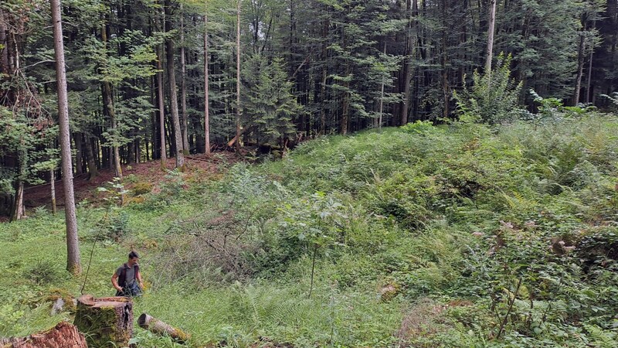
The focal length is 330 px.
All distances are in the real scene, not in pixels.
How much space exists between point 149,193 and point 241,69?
10.6 metres

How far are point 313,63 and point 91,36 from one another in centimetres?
1368

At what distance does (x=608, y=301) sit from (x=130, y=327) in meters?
5.24

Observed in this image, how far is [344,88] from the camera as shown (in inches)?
792

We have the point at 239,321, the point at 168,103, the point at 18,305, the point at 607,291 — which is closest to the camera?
the point at 607,291

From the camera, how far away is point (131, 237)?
10.6 metres

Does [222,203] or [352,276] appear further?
[222,203]

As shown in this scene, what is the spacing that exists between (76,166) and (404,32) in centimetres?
2668

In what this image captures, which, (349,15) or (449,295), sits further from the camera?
(349,15)

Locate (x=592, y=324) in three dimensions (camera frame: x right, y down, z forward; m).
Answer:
(2.87, 1.53, 3.37)

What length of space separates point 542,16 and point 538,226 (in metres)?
20.4

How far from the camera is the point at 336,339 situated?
3717 millimetres

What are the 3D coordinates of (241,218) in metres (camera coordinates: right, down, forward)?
(-1.88, 1.24, 9.25)

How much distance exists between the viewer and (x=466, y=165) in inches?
316

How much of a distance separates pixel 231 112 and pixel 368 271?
26.4 metres

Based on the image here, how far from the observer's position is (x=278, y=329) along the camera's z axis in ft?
13.5

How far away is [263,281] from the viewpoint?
6.50 m

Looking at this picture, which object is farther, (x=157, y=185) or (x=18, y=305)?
(x=157, y=185)

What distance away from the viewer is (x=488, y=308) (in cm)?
397

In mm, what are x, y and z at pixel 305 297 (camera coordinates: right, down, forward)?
(-55, 1963, 5289)

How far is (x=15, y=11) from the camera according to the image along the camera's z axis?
1030 centimetres

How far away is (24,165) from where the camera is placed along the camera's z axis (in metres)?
13.2

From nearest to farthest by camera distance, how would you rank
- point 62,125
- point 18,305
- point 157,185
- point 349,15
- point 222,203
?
point 18,305
point 62,125
point 222,203
point 157,185
point 349,15
